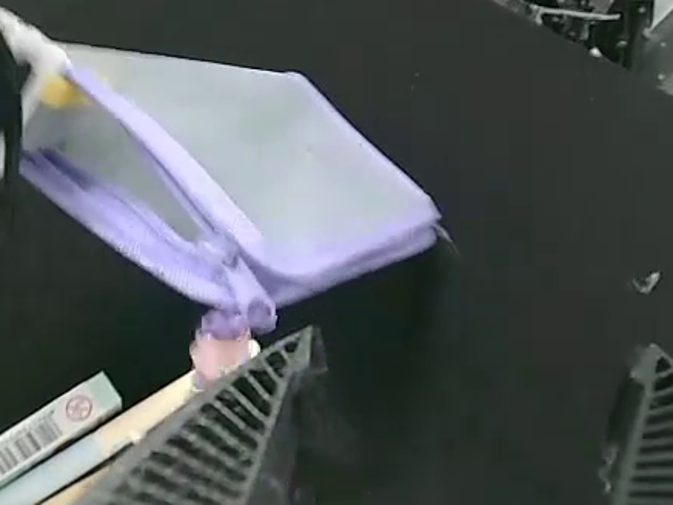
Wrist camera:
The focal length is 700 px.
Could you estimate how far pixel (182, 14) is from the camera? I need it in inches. 16.5 inches.
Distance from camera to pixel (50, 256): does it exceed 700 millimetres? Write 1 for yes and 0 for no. 0
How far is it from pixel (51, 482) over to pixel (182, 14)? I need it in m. 0.267 metres.
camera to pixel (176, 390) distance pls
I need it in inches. 12.7 inches.
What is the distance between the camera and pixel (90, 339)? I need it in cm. 32.4 centimetres.
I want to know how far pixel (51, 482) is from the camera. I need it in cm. 29.6 centimetres.
